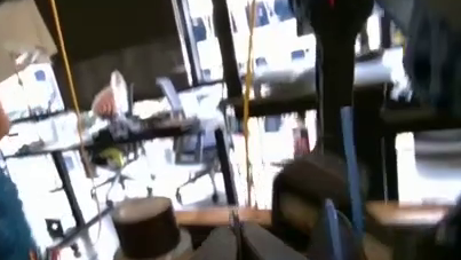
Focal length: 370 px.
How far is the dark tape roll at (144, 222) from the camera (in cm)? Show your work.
Physical size ≈ 9.7 cm
Edge pixels: (118, 235), (175, 220)
Size in pixels = √((175 - 118)² + (235 - 220)²) = 59 px
Distance = focal length · physical size / size in pixels = 370 · 9.7 / 59 = 60.8 cm
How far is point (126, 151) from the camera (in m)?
3.543
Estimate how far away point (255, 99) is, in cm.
99.8
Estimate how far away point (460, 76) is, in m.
0.192
